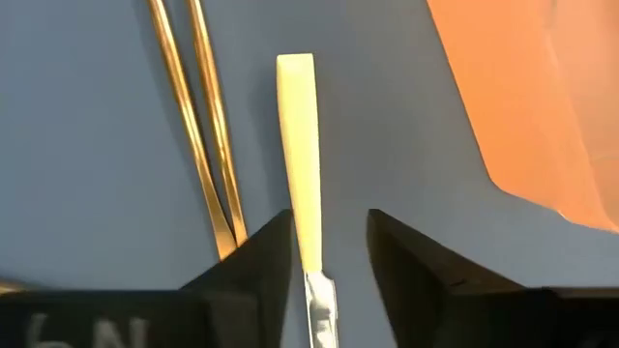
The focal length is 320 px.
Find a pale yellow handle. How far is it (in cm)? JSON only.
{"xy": [295, 64], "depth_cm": 14.9}
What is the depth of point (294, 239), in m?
0.17
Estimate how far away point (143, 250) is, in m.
0.16
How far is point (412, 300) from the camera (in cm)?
7.5
